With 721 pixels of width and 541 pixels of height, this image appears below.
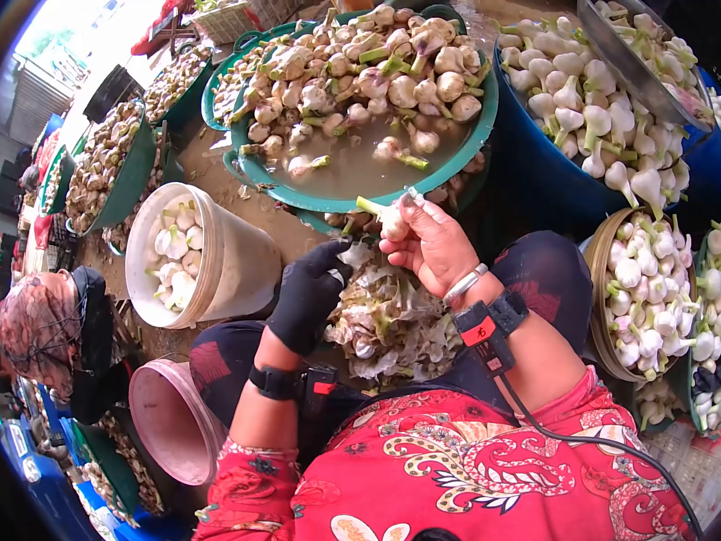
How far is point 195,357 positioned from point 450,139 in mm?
533

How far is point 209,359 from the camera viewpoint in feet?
1.093

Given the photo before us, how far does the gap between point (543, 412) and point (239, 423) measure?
33.3cm

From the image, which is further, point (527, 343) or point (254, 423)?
point (254, 423)

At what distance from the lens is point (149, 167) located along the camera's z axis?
732mm

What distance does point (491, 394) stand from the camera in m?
0.304

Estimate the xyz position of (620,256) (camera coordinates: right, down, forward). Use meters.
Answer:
(0.389, -0.017, 0.279)

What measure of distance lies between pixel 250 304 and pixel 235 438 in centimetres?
42.8

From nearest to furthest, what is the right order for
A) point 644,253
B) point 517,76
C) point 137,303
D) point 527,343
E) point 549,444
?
point 549,444
point 527,343
point 644,253
point 517,76
point 137,303

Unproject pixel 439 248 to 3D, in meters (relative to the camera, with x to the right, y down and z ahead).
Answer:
(0.077, -0.021, 0.265)

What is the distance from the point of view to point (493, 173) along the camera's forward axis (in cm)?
60.7

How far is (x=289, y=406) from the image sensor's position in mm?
287

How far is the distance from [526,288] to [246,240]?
588mm

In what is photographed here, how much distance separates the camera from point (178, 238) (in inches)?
20.50

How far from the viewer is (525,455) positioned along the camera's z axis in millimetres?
150

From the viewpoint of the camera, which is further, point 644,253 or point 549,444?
point 644,253

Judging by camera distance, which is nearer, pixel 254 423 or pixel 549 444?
pixel 549 444

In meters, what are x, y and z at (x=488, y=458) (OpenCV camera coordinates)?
(0.097, 0.152, 0.165)

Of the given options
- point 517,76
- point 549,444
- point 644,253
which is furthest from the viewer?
point 517,76

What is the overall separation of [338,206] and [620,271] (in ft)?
1.498

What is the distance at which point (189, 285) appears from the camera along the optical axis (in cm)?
52.6

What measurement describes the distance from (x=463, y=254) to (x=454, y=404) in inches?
7.07

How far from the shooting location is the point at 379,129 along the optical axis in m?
0.468
